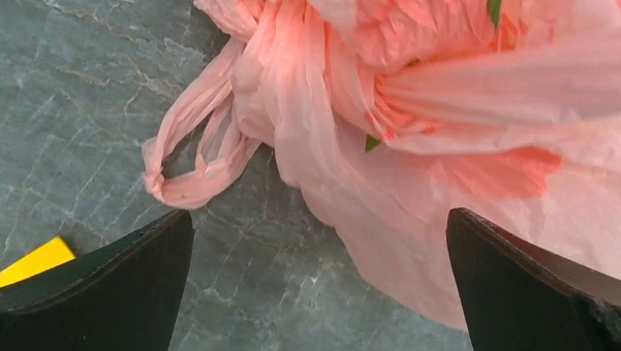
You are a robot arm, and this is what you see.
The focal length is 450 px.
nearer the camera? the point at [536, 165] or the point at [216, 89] The point at [536, 165].
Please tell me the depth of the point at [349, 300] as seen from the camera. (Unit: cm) About 24.3 cm.
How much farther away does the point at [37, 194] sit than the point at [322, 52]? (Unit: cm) About 2.9 cm.
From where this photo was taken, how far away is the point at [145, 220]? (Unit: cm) About 19.7 cm.
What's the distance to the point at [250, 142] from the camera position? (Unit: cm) About 21.7 cm.
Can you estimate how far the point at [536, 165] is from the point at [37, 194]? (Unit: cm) About 18.8 cm.
